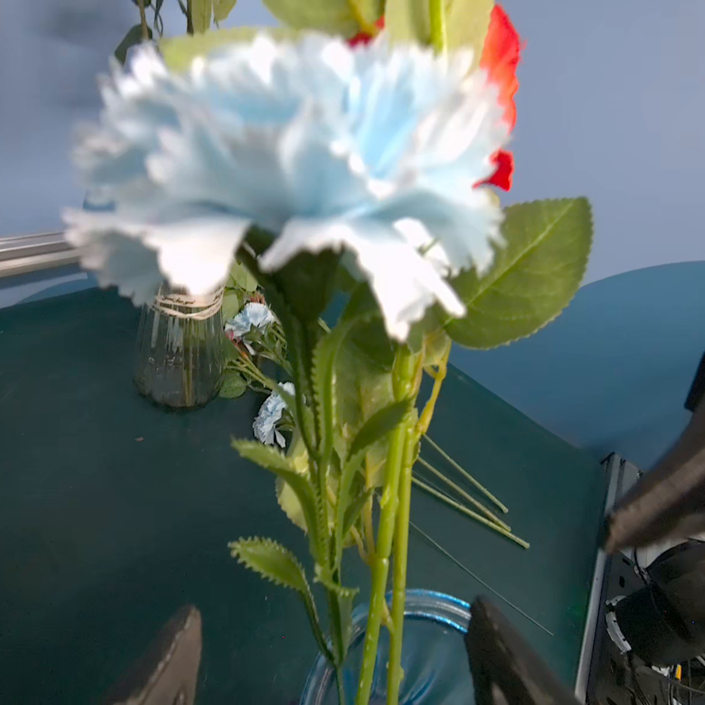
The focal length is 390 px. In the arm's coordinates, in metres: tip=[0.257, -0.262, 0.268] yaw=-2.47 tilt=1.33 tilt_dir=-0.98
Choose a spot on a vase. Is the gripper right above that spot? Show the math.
Vase: pixel (178, 353)
Where the gripper would land: below the picture
Error right in the picture ~ -0.107 m
Error up in the picture ~ 0.274 m
Picture right, in the arm's axes = (cos(yaw), sin(yaw)) = (cos(-2.47), sin(-2.47)) = (-0.783, -0.622)
Picture up, in the arm's axes = (-sin(yaw), cos(yaw)) = (0.622, -0.783)
Move = error right * picture right + error up * picture up = -0.107 * (-0.783, -0.622) + 0.274 * (0.622, -0.783) = (0.254, -0.148) m
New position = tip + move = (0.257, -0.262) + (0.254, -0.148) = (0.511, -0.410) m
Distance to move = sqrt(0.254**2 + (-0.148)**2) = 0.294 m
Lined up (within 0.02 m)? 0.294 >= 0.02, so no
